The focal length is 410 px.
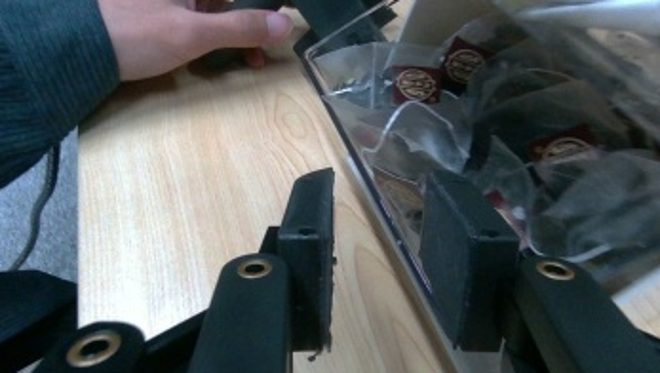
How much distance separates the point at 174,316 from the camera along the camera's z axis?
6.99 inches

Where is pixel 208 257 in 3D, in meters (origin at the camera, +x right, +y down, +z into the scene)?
(-0.057, 0.034, 0.197)

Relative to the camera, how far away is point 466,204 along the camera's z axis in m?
0.085

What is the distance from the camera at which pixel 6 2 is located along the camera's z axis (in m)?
0.208

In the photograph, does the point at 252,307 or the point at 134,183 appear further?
the point at 134,183

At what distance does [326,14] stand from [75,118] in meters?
0.152

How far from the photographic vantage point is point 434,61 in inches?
6.74

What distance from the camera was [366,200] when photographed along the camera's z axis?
0.731ft

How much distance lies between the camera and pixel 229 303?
0.063m

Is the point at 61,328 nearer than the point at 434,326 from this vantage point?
No

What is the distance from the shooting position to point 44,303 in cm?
31.3

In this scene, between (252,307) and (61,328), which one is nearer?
(252,307)

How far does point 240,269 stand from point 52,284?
1.114ft

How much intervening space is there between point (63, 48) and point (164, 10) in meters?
0.055

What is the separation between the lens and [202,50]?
0.243 metres

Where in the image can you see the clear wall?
(364, 101)

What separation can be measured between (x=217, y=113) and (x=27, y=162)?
0.348 ft

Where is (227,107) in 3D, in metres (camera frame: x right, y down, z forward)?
(-0.066, -0.051, 0.266)
